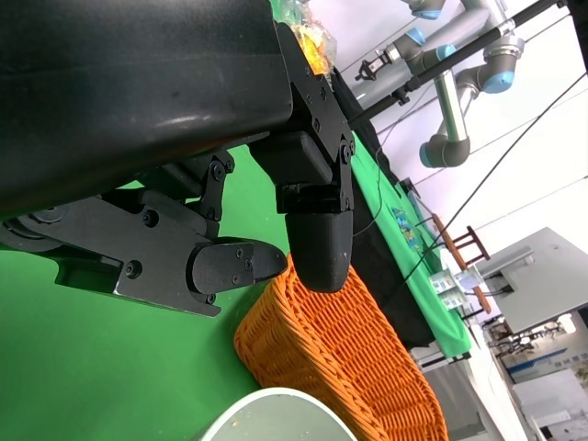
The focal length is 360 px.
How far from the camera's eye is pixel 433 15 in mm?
1359

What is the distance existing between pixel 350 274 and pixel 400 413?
17.9cm

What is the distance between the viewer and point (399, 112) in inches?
68.10

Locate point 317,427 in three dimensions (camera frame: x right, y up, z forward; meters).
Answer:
(0.011, -0.124, 0.216)

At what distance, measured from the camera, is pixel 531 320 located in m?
1.152

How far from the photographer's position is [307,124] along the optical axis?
11.9 centimetres

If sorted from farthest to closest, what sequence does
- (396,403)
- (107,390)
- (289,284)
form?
1. (396,403)
2. (289,284)
3. (107,390)

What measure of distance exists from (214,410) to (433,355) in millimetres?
836

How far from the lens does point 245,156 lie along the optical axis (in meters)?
0.541

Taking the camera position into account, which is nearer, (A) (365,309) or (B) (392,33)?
(A) (365,309)

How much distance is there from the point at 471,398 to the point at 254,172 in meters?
0.967

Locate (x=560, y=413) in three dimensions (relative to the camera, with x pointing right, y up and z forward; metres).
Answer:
(3.219, -2.369, 4.396)

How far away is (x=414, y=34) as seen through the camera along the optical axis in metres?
1.236

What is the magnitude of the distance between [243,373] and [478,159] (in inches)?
69.17

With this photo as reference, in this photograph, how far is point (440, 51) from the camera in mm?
1221

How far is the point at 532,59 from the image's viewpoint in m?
1.556

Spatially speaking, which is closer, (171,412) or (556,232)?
(171,412)

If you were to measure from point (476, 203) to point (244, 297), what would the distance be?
67.67 inches

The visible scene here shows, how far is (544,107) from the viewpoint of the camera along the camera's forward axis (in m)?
1.612

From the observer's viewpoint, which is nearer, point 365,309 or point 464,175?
point 365,309

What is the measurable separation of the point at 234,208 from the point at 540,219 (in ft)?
6.033

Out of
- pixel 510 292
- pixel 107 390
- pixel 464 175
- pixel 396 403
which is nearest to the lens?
pixel 107 390

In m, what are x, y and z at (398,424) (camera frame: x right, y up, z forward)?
(0.118, -0.243, 0.427)
